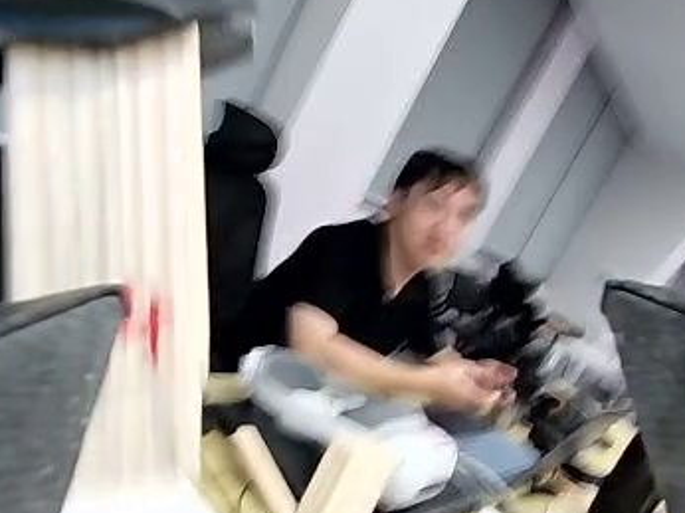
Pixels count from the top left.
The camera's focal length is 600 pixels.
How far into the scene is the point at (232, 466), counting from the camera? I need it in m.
0.658
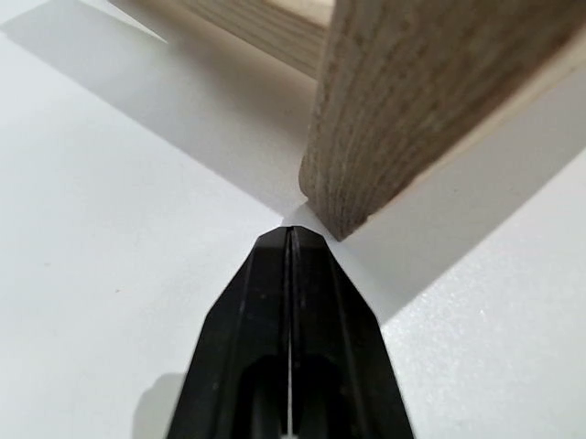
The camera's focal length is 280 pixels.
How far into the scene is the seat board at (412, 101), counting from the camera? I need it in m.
0.050
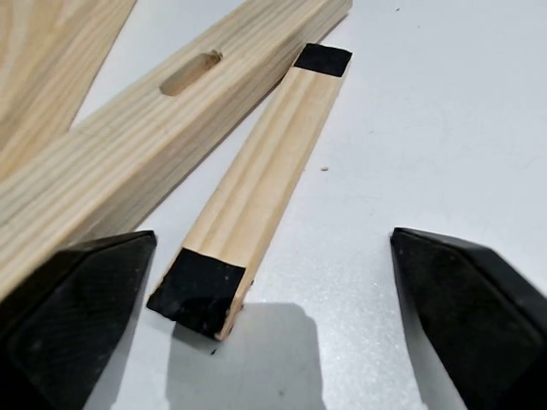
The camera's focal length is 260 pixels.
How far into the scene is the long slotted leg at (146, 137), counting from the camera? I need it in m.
0.094
